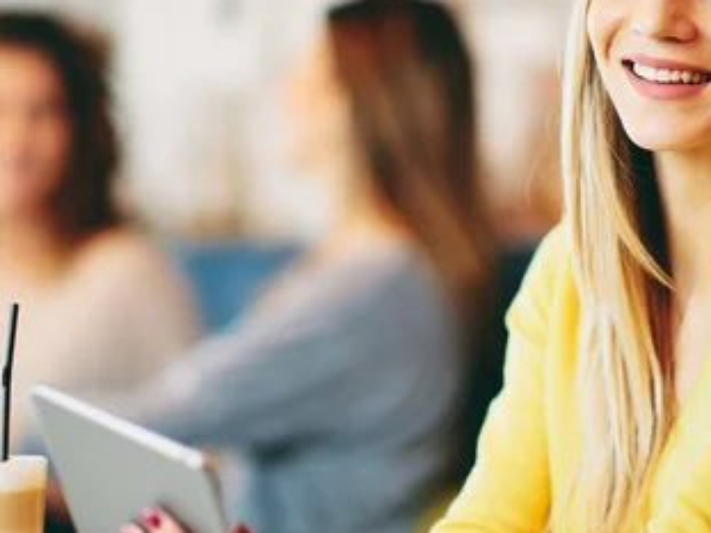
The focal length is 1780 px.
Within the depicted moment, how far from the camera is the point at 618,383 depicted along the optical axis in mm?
1507

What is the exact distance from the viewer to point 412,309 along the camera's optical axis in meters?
2.71

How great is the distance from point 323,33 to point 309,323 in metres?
0.47

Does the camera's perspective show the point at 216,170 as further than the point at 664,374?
Yes

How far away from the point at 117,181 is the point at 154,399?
0.76 meters

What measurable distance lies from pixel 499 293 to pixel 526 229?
579 millimetres

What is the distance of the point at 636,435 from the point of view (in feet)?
4.90

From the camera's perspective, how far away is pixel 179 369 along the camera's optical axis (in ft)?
9.59

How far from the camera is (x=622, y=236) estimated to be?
1513 mm

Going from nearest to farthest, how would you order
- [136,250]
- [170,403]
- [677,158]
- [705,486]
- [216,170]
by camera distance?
[705,486] → [677,158] → [170,403] → [136,250] → [216,170]

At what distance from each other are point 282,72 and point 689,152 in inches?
93.7

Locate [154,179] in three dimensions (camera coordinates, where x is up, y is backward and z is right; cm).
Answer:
(20, -409, -46)

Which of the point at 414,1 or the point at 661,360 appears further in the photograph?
the point at 414,1

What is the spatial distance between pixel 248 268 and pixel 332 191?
719 mm

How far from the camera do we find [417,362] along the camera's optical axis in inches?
107

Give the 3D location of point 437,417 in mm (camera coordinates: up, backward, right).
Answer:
(-233, -2764, 127)

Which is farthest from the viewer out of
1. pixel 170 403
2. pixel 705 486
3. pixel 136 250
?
pixel 136 250

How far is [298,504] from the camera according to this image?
2802 mm

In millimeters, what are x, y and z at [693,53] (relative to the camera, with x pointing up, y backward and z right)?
(166, -1388, 264)

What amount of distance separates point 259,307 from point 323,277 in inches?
22.4

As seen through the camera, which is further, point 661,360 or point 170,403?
point 170,403

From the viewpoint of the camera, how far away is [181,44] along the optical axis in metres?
4.01

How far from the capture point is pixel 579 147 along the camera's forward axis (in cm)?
155
